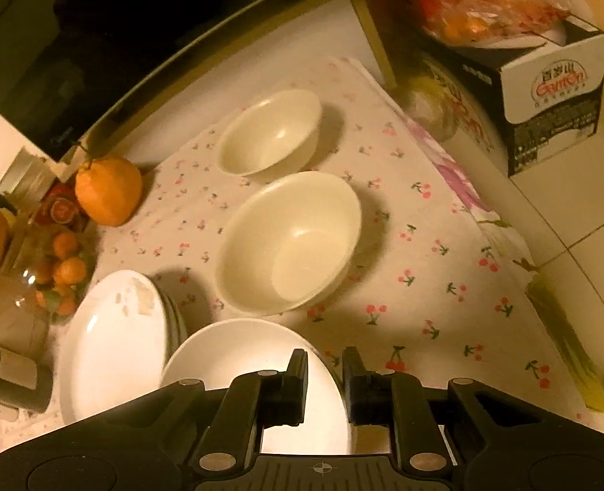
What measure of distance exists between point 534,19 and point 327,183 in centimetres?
44.7

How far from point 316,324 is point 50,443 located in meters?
0.20

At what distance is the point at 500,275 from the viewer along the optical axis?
0.19m

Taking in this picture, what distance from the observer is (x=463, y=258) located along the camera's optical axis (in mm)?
209

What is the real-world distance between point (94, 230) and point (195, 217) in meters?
0.22

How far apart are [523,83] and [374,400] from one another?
506 millimetres

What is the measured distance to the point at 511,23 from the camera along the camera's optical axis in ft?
1.24

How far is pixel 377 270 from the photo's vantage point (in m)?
0.24

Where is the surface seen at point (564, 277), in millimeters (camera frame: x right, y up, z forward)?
(392, -41, 430)

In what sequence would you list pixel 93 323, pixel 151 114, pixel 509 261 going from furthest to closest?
pixel 151 114
pixel 93 323
pixel 509 261

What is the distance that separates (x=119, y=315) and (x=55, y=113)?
0.27m

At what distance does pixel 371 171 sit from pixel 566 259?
0.39m

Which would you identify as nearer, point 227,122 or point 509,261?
point 509,261

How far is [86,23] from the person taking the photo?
28.1 cm

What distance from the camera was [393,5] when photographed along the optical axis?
1.903 feet

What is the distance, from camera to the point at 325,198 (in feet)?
0.83

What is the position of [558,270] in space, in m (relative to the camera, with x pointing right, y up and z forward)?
(0.385, -0.032, 0.440)

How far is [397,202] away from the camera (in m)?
0.26

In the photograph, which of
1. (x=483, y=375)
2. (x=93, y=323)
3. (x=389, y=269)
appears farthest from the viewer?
(x=93, y=323)

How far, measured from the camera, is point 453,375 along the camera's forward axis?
179mm

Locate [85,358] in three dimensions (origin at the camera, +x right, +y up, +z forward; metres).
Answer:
(-0.222, -0.109, 0.303)

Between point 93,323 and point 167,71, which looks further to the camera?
point 167,71

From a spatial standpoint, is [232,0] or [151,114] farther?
[151,114]
